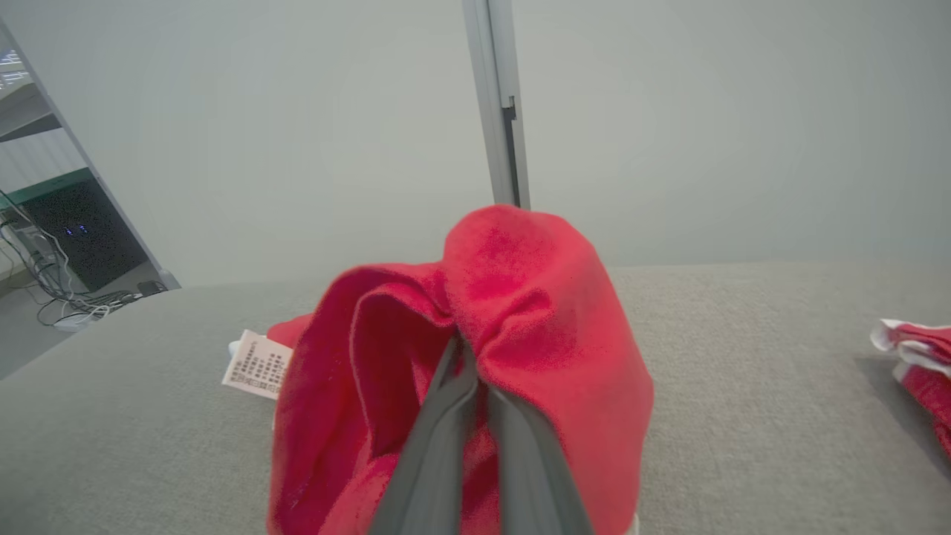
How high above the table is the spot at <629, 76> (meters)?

0.160

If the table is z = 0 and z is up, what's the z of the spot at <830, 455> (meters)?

0.000

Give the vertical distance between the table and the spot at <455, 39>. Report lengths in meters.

0.250

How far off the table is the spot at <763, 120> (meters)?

0.079

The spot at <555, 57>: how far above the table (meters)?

0.200

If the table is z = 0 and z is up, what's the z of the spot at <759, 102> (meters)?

0.104

